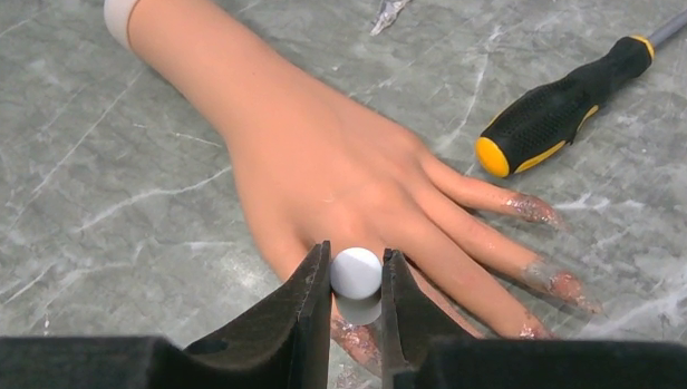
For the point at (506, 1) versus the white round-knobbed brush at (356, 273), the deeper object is the point at (506, 1).
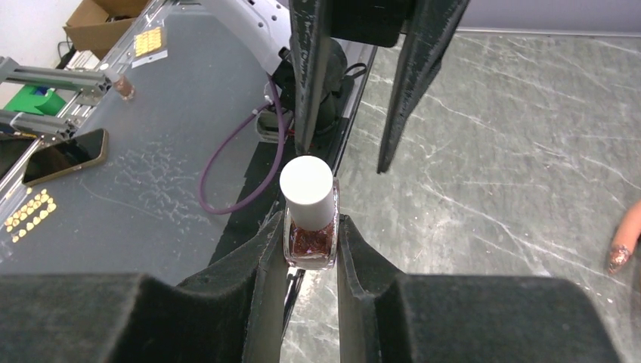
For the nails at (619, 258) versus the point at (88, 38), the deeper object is the point at (88, 38).
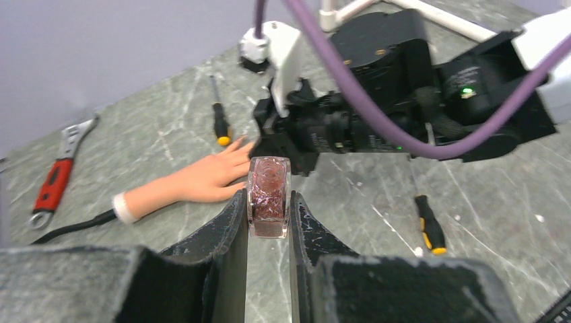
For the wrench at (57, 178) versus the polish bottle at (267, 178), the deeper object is the wrench.
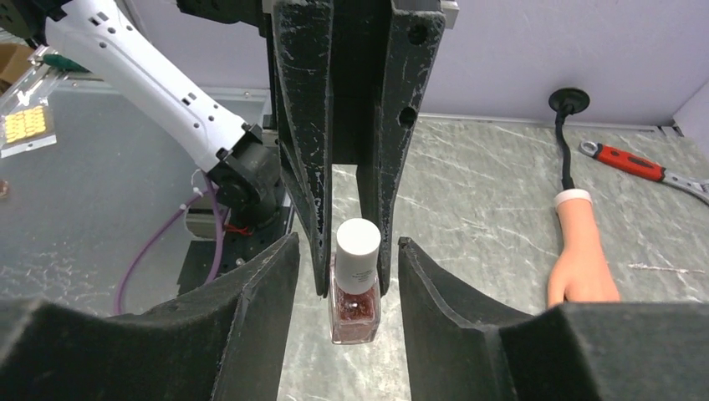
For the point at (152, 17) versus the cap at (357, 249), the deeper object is the point at (152, 17).
